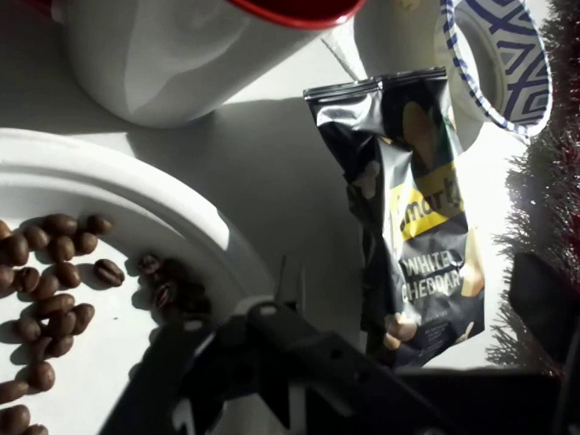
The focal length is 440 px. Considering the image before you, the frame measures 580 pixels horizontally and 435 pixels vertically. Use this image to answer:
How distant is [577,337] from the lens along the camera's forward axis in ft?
0.31

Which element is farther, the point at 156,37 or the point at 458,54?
the point at 458,54

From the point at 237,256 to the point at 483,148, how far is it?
10.24 inches

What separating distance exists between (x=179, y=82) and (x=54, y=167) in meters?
0.05

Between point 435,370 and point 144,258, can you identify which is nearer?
point 144,258

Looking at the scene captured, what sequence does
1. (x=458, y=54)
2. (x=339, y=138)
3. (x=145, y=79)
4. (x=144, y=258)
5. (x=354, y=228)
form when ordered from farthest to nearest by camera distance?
(x=458, y=54) → (x=354, y=228) → (x=339, y=138) → (x=144, y=258) → (x=145, y=79)

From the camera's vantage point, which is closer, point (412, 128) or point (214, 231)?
point (214, 231)

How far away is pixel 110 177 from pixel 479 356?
0.890 feet

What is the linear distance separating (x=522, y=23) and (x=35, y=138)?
381 mm

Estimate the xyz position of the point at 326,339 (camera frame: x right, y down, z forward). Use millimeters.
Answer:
(8, 27, 98)

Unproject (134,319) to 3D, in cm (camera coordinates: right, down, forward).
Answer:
(-6.1, 4.0, 18.0)

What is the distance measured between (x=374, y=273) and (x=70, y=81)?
0.511 feet

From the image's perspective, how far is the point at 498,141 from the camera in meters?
0.37

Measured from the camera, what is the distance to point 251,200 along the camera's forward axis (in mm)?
229

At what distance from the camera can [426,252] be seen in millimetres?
218

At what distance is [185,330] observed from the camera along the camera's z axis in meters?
0.11

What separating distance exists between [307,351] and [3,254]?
4.78 inches

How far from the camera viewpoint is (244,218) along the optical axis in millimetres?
225

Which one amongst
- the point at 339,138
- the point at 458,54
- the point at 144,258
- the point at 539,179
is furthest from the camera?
the point at 539,179

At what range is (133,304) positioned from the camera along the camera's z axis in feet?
0.59

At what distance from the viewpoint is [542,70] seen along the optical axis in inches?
14.74

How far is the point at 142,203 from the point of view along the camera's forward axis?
0.17m

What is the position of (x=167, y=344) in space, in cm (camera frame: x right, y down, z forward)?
(-2.8, 3.0, 10.6)
